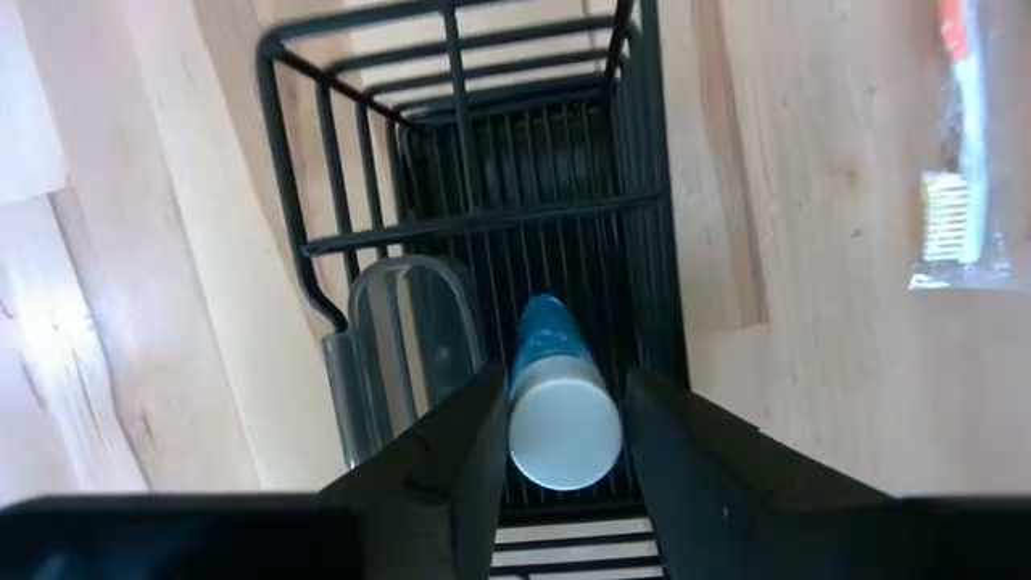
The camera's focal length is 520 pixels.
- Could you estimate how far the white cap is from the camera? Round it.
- It's about 4 inches away.
